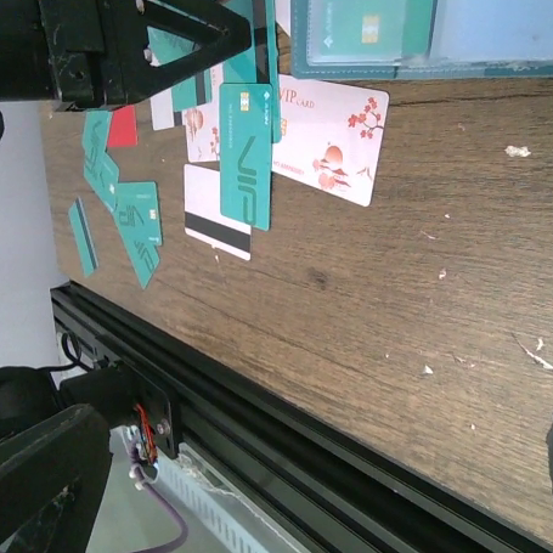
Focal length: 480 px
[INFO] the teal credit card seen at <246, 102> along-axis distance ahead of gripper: 228 millimetres.
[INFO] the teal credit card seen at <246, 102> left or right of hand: Left.
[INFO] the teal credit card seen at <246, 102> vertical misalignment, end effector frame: Up: 39 millimetres.
